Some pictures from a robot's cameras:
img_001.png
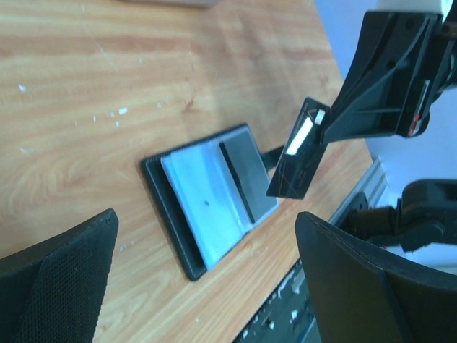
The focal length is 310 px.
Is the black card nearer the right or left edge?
Right.

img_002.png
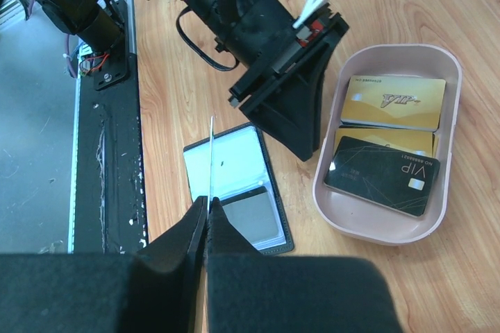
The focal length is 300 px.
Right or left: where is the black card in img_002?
Right.

